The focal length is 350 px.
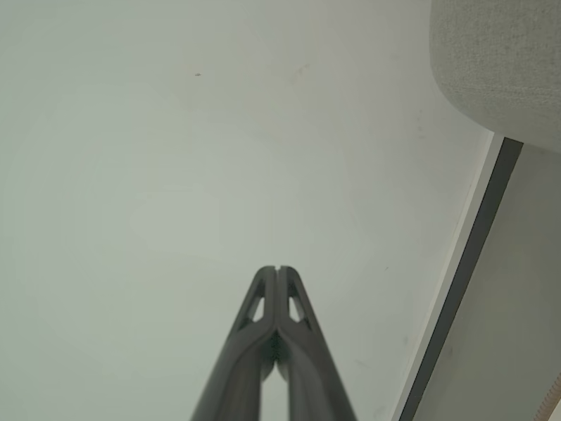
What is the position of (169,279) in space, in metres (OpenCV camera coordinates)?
(-0.233, 0.145, 0.706)

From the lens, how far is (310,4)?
0.559 meters

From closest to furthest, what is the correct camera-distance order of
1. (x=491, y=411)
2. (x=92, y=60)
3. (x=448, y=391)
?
(x=92, y=60) → (x=491, y=411) → (x=448, y=391)

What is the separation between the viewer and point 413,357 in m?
0.827

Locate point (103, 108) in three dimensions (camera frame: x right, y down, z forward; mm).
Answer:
(-292, -168, 588)

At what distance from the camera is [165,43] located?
564mm

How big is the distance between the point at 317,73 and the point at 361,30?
93 mm

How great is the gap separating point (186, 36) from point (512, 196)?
0.653 metres

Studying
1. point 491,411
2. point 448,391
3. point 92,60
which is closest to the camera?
point 92,60

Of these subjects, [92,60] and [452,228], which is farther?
[452,228]

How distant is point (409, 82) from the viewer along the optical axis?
608mm

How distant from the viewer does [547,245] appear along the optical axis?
56.9 cm

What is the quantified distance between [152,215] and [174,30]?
1.024 feet

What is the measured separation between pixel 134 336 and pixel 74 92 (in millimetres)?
507

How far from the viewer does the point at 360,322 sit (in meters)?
0.781

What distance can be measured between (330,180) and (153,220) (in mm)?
346

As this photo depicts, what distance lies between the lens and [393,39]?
1.916 ft

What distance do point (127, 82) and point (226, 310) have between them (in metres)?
0.473

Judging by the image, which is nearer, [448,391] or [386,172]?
[386,172]

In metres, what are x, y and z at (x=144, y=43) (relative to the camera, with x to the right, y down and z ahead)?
(-0.210, -0.257, 0.561)

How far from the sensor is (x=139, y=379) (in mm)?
794

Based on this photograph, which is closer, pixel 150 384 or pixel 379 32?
pixel 379 32

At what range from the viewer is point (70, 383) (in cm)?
78.4
